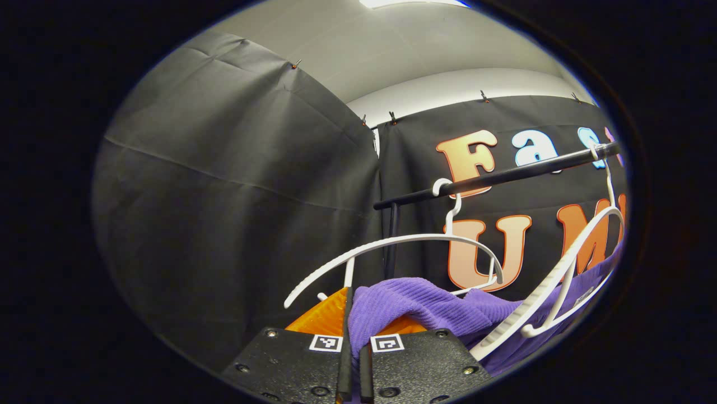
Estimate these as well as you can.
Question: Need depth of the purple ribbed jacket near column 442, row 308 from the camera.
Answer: 0.092 meters

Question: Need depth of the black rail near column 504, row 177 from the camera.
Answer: 0.158 meters

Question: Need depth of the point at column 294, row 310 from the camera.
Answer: 0.393 meters

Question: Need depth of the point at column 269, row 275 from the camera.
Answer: 0.367 meters

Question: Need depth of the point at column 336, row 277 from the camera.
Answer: 0.541 meters

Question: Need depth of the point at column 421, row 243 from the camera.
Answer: 0.661 meters

